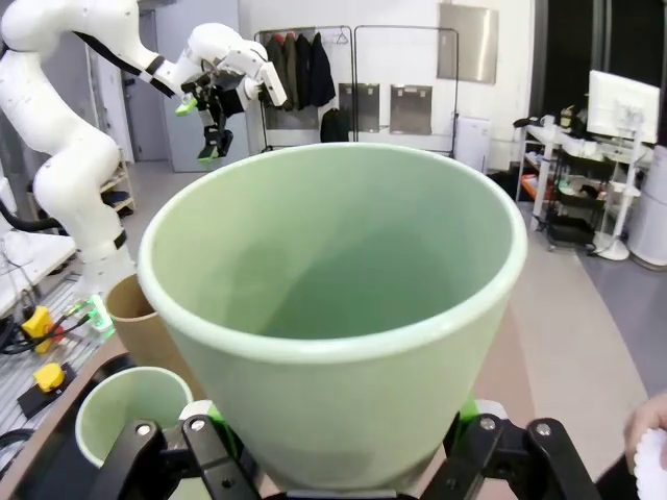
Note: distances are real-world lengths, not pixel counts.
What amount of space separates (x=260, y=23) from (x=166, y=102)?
1343 mm

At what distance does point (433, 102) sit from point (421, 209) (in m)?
3.87

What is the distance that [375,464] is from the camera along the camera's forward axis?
0.08 m

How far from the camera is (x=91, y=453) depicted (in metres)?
0.18

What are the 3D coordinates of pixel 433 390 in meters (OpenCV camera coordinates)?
(0.017, 0.023, 0.063)

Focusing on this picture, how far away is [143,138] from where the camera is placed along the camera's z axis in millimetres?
4416

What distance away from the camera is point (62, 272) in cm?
92.8

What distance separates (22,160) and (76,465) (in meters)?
3.20

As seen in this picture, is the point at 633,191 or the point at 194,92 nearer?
the point at 194,92

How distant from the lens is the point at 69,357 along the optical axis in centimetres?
64.0

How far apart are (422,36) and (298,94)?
1362mm

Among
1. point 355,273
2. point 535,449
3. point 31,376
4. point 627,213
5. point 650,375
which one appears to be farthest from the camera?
point 627,213

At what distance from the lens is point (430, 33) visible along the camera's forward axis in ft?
10.21

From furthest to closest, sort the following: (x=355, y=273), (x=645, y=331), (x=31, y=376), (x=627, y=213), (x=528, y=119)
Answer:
1. (x=528, y=119)
2. (x=627, y=213)
3. (x=645, y=331)
4. (x=31, y=376)
5. (x=355, y=273)

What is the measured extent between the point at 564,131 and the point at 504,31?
140.0cm

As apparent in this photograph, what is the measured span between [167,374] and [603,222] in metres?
2.92

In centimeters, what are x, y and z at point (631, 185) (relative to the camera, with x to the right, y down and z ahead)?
(198.5, -52.1, 194.2)

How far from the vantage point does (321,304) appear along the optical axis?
134mm

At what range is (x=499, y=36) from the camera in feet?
9.82

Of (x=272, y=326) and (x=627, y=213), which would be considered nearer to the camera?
(x=272, y=326)

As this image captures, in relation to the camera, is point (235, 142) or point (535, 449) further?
point (235, 142)

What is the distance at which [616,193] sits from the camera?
211.7 centimetres

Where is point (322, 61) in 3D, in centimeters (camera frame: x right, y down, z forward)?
(-12.8, -193.7, 327.0)
